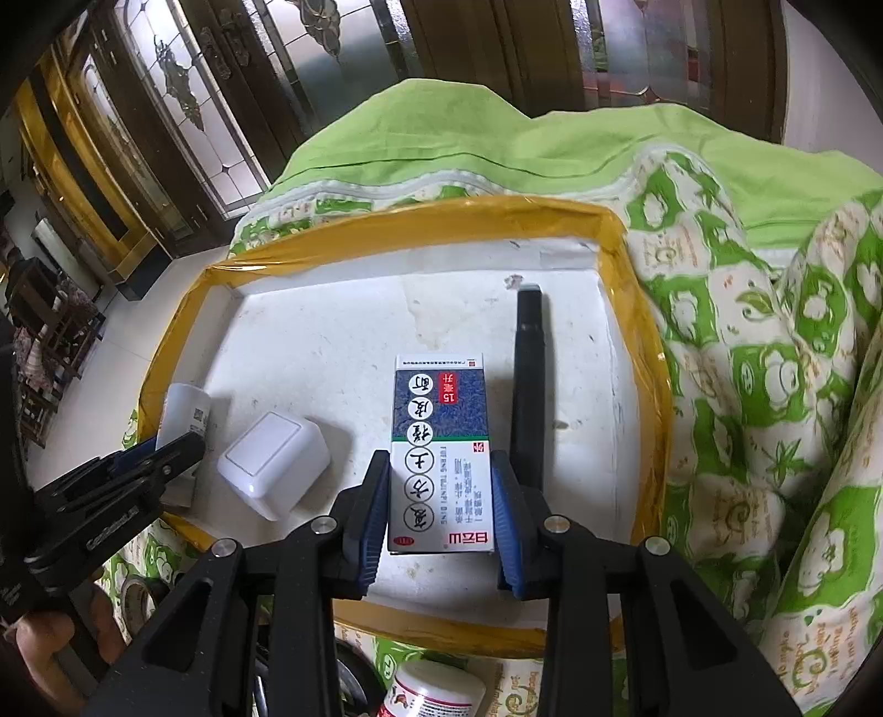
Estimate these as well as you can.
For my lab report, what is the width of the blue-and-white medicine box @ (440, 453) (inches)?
Roughly 1.3 inches.
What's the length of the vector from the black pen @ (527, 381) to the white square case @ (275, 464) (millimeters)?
That's roughly 117 millimeters.
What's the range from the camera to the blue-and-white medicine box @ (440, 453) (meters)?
About 0.112 meters.
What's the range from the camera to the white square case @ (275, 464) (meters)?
0.131 meters or so.
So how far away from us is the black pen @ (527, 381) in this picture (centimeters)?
Somewhere near 14.5 centimeters.
